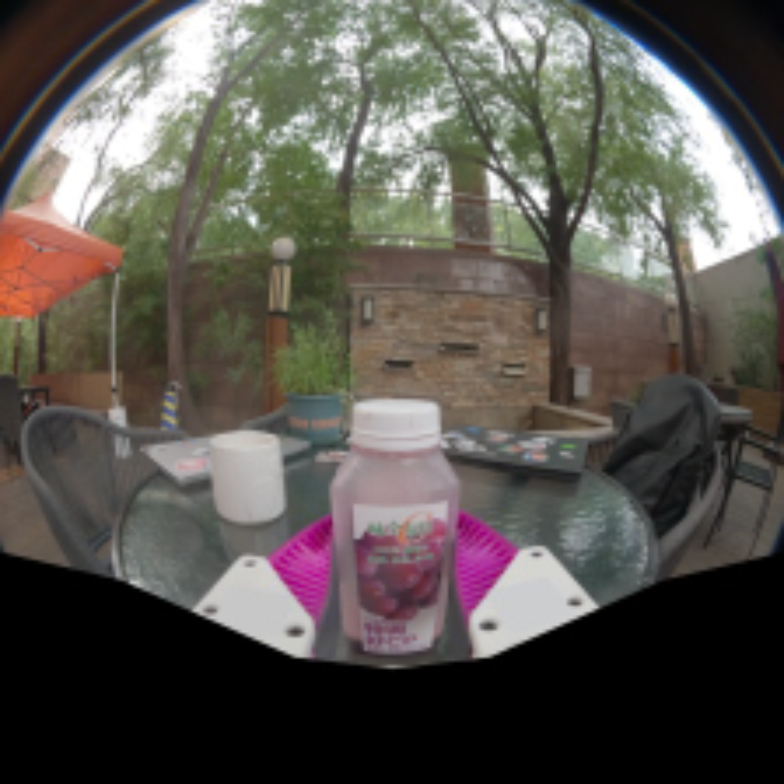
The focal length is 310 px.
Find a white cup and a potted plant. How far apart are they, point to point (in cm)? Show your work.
White cup: pixel (246, 467), depth ≈ 30.1 cm
Potted plant: pixel (313, 372), depth ≈ 67.7 cm
Offset across the image ≈ 12.6 cm
Depth offset = 67.7 − 30.1 = 37.6 cm
Total distance = √(offset across the image² + depth offset²) = √(12.6² + 37.6²) = 39.7 cm
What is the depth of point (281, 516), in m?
0.33
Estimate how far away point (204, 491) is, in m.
0.36
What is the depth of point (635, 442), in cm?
51.8
